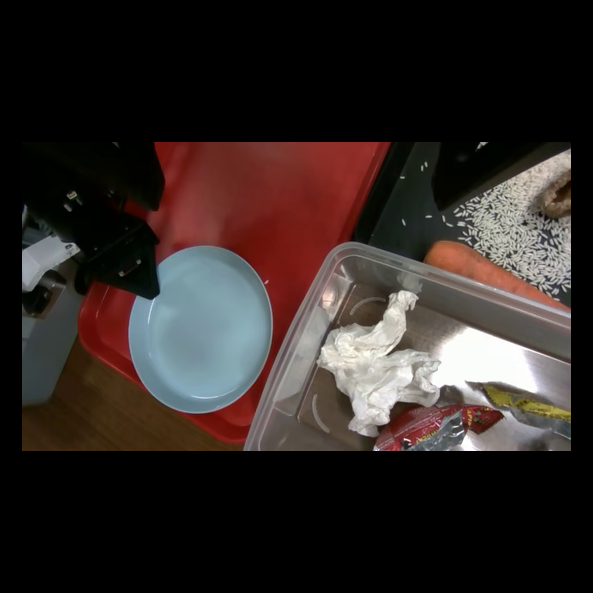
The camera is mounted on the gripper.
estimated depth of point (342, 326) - 266 mm
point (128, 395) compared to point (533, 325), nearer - point (533, 325)
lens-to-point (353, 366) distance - 243 mm
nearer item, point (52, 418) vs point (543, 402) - point (543, 402)
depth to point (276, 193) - 325 mm
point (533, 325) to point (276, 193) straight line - 270 mm
